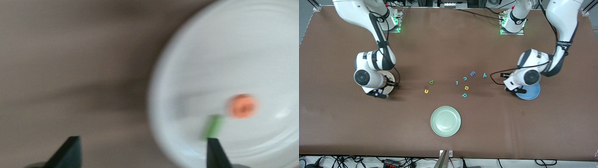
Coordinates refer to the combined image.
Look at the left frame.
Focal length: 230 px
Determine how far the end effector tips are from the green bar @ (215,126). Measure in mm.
The green bar @ (215,126) is 102 millimetres away.
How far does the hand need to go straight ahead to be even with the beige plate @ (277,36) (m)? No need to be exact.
Something like 0.06 metres.
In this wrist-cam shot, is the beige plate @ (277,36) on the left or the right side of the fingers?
Right, as far as I can tell.
